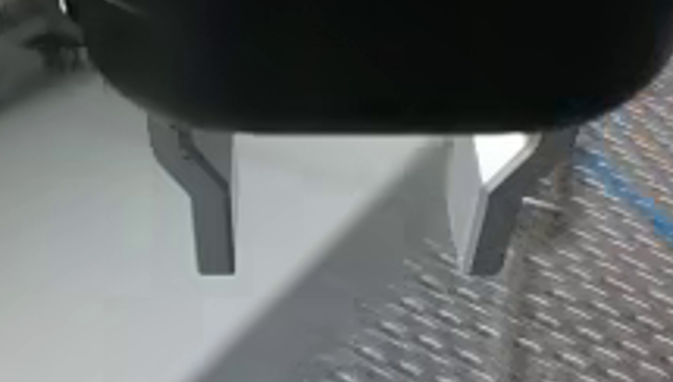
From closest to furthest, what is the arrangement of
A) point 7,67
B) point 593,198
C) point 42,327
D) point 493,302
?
1. point 493,302
2. point 593,198
3. point 42,327
4. point 7,67

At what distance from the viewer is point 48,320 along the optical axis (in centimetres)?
155.2

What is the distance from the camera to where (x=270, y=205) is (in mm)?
1792

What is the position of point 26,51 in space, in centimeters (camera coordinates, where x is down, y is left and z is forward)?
(-34.0, 75.6, 228.2)

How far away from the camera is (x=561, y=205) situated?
53.5cm

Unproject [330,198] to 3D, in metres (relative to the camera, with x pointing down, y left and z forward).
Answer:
(0.015, 0.012, 1.804)

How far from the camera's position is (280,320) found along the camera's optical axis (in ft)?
1.525

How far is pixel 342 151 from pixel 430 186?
1377 mm

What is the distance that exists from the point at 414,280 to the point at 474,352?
0.191 feet

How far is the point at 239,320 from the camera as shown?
1.534 metres

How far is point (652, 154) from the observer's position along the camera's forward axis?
0.573m

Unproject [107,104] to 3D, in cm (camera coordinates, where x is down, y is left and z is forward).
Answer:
(-19.8, 52.5, 215.9)

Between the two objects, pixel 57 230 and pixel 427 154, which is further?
pixel 57 230

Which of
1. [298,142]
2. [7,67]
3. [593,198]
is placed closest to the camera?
[593,198]

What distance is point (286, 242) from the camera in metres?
1.700

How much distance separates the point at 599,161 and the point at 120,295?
1165 millimetres

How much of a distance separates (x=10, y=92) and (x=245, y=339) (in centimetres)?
195.8

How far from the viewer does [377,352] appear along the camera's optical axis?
444 millimetres

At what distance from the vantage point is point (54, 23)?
2195mm

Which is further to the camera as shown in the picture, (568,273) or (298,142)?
(298,142)

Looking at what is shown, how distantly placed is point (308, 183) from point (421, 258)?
1355 mm

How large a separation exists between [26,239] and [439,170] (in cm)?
134.2

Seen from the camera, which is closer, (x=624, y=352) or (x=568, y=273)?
(x=624, y=352)
